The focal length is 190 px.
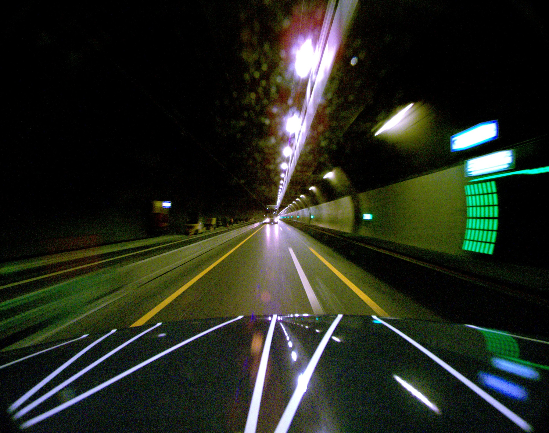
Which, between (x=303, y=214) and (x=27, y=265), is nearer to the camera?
(x=27, y=265)

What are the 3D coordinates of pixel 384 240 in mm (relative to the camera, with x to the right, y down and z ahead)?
(6061, 1237, 10765)

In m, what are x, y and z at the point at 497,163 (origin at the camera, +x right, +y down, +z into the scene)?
(5.83, -1.44, 5.07)

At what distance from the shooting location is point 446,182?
267 inches

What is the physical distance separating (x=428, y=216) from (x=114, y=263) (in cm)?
1264

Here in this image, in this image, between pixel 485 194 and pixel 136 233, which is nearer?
pixel 485 194

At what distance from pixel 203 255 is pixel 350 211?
40.7ft

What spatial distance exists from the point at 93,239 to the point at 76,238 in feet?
3.00

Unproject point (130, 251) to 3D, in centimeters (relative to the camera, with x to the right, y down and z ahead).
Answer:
(-769, 176, 1018)

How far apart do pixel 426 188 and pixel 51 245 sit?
16.7 m

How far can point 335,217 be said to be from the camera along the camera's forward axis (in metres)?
20.5

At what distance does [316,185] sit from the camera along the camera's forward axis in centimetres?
2165

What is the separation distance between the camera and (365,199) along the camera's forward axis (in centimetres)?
1308

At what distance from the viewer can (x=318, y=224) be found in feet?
91.6

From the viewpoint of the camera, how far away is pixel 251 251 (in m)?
9.41

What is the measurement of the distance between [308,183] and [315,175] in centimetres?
446

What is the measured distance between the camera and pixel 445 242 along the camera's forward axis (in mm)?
6981

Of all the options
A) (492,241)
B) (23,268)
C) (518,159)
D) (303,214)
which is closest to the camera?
(518,159)

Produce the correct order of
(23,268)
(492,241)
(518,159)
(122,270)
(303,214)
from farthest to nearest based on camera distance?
(303,214)
(23,268)
(122,270)
(492,241)
(518,159)

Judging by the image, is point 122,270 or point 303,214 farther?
point 303,214

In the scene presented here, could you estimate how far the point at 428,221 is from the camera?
7.87 metres

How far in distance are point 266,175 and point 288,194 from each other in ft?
15.9

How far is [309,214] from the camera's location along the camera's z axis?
36.3m
